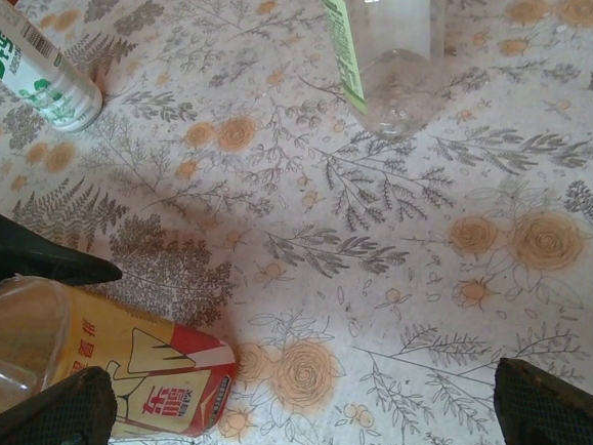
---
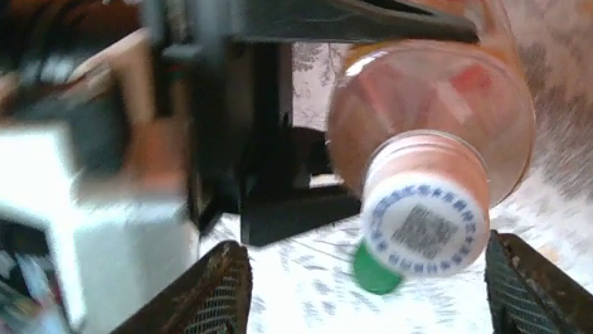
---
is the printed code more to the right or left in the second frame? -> Right.
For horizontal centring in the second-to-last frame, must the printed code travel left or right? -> Right.
